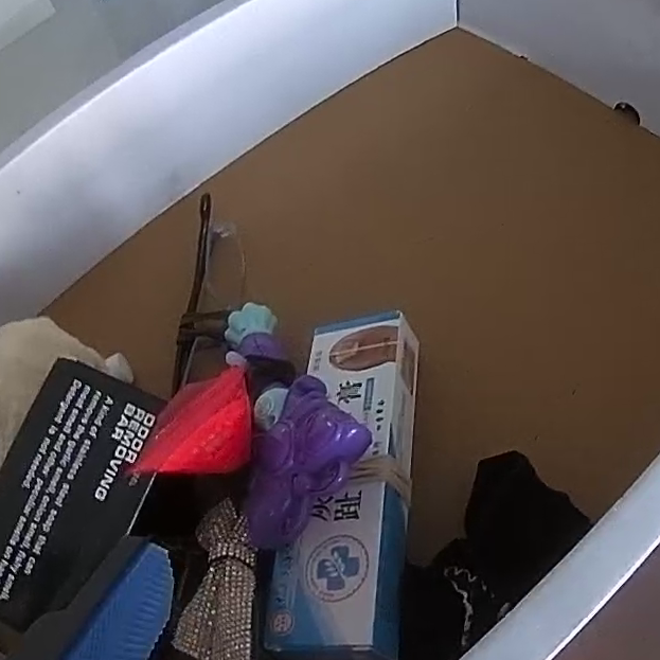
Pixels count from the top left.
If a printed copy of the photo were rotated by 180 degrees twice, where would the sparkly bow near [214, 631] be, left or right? Left.
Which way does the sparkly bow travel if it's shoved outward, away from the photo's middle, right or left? Left.
